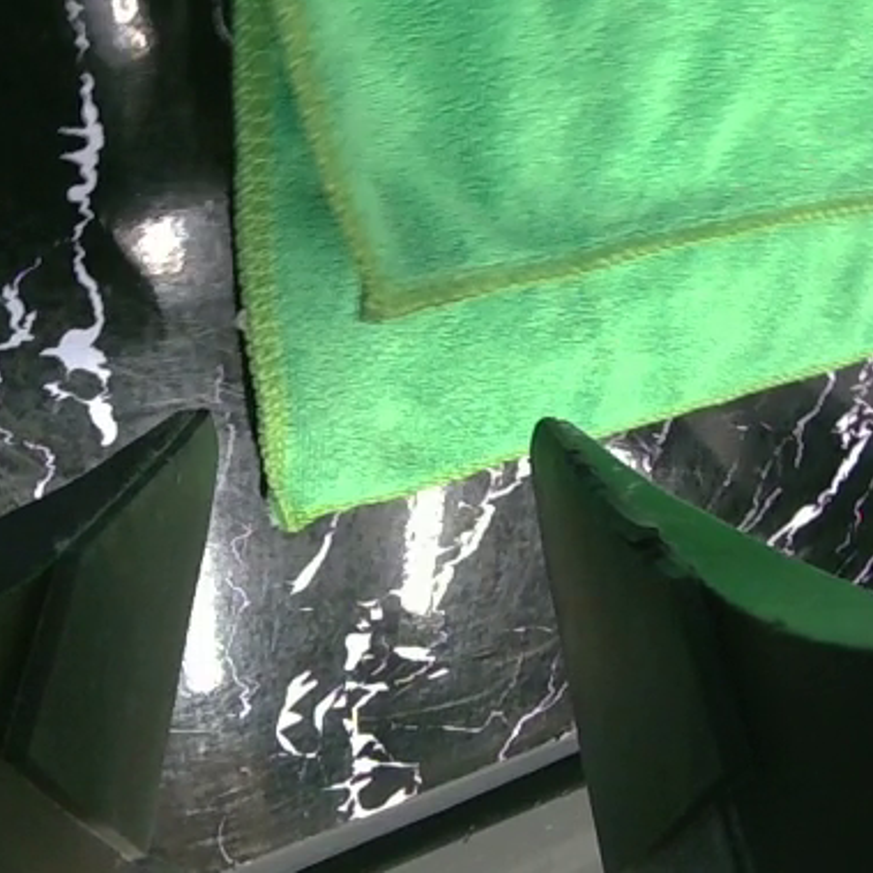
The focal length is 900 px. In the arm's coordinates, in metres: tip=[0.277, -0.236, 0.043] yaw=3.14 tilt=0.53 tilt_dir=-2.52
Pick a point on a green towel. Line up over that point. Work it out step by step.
Green towel: at (669, 90)
Spot straight below the gripper: (305, 350)
Error right in the image: about 0.075 m
Error up in the image: about 0.043 m
Image right, in the arm's axes = (cos(yaw), sin(yaw)) = (cos(3.14), sin(3.14)) = (-1.000, 0.002)
Image up, in the arm's axes = (-sin(yaw), cos(yaw)) = (-0.002, -1.000)
Move = error right * image right + error up * image up = 0.075 * (-1.000, 0.002) + 0.043 * (-0.002, -1.000) = (-0.075, -0.043) m
New position = tip + move = (0.277, -0.236) + (-0.075, -0.043) = (0.202, -0.279) m
Length of the move = sqrt((-0.075)^2 + (-0.043)^2) = 0.086 m
Already lined up (within 0.02 m)? 0.086 >= 0.02, so no
